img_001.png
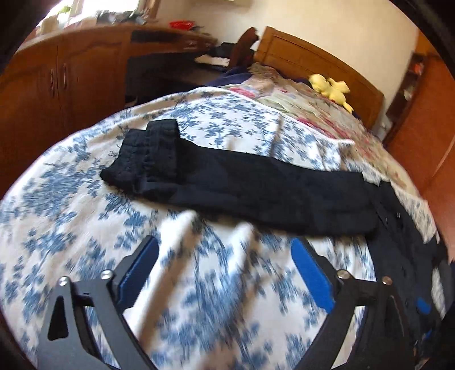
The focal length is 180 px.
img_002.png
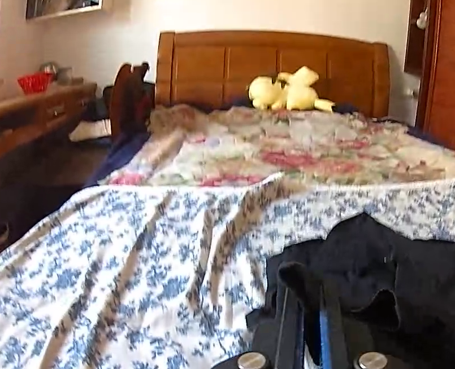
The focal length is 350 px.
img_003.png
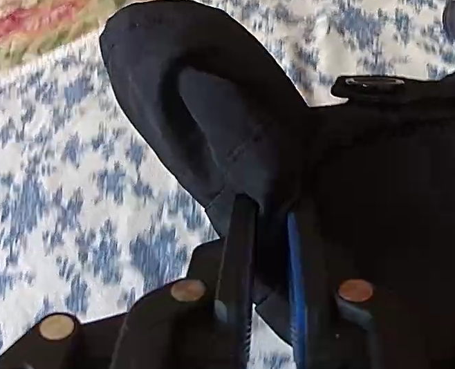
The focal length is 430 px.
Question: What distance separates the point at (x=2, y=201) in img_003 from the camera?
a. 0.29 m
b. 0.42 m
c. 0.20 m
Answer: b

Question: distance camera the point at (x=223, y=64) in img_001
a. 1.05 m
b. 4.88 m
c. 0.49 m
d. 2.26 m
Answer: a

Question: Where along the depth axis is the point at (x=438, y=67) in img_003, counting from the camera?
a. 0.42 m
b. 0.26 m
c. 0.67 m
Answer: a

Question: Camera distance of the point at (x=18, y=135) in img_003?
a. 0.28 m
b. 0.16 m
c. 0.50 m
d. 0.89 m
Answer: c

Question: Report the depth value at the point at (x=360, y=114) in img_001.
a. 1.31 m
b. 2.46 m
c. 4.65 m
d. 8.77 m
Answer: a

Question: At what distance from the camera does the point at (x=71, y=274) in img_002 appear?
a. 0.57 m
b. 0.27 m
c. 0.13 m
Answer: a

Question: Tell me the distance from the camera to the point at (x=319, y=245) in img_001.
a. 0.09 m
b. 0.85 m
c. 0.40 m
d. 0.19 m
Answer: d

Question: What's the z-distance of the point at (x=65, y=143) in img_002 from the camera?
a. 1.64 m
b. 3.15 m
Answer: a

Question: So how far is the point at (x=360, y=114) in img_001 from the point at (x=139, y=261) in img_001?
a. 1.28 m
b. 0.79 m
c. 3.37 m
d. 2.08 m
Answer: d

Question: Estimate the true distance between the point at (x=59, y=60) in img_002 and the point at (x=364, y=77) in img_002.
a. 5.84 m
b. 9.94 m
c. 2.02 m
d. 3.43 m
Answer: c

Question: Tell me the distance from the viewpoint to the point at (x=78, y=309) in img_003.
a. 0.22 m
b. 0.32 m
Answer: b

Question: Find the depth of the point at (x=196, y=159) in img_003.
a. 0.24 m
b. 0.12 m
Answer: b

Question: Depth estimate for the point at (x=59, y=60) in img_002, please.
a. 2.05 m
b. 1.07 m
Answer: a

